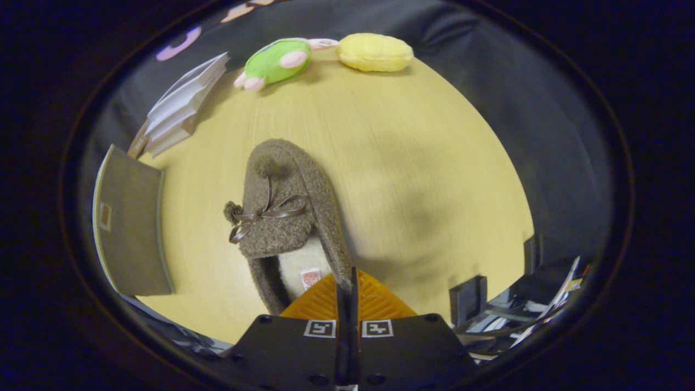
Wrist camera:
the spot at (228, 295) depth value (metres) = 0.169
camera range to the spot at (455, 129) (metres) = 0.250
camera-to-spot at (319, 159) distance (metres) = 0.231
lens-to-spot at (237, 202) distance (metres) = 0.216
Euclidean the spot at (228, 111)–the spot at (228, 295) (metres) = 0.392
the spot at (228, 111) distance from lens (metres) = 0.283
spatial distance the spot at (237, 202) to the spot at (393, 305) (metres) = 0.231
